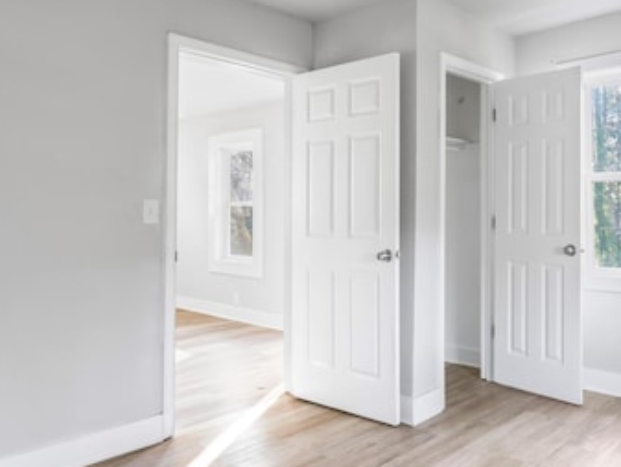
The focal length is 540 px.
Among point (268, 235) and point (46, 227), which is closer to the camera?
point (46, 227)

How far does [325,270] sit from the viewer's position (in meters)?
3.40

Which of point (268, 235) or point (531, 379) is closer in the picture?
point (531, 379)

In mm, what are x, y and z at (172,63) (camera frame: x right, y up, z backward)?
(-714, 913, -3088)

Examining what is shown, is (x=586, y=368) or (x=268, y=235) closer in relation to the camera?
(x=586, y=368)

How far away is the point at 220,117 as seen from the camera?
271 inches

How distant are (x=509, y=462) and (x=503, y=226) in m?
1.66

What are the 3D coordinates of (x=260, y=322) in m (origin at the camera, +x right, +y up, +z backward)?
(-0.51, -0.99, -6.21)

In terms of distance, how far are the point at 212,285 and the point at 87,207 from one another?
419 centimetres

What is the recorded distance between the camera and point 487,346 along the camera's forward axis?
376 cm

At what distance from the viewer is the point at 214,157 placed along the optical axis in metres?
6.92

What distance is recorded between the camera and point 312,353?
351 centimetres

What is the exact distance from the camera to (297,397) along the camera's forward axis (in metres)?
3.62

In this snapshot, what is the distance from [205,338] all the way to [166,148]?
2.96 m

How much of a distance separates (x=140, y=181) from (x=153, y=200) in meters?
0.11

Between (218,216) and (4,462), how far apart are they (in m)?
4.47

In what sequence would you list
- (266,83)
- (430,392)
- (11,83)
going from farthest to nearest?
(266,83) → (430,392) → (11,83)

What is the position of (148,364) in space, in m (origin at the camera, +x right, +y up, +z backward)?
(-0.82, -0.69, -3.02)

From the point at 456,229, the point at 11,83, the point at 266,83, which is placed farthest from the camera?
the point at 266,83

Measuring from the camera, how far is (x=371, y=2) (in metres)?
3.33

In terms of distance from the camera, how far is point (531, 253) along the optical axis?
3.41 m

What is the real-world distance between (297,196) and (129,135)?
1.07m

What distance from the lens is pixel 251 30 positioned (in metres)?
3.43
